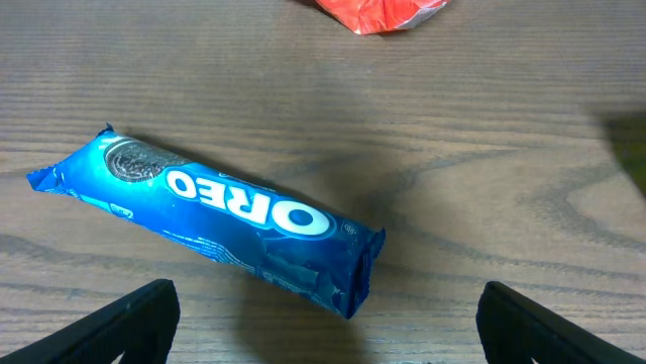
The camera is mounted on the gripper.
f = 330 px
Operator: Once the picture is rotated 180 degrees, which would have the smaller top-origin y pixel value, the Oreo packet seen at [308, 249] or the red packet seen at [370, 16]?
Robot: the Oreo packet
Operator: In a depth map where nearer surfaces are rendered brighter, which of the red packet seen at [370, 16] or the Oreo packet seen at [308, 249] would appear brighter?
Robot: the Oreo packet
